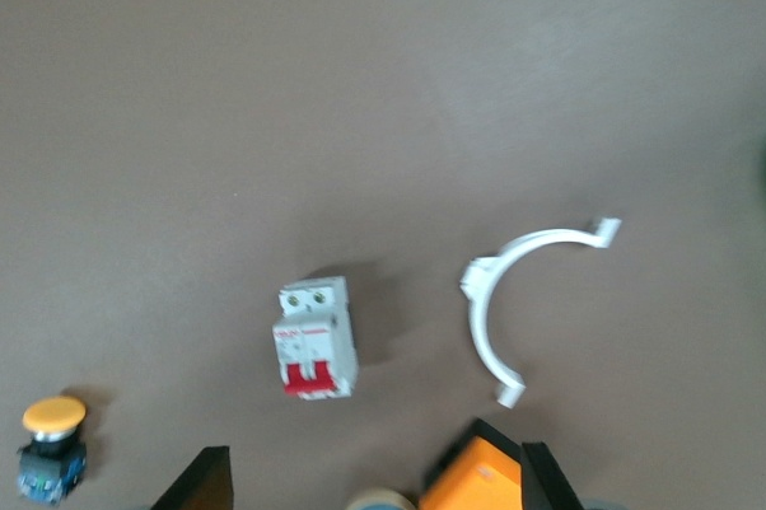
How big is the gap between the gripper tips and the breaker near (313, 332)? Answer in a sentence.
The separation between the fingertips and the breaker near (313, 332) measures 15.3 centimetres.
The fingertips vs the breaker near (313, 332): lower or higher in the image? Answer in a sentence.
In the image, the fingertips appear lower than the breaker near (313, 332).
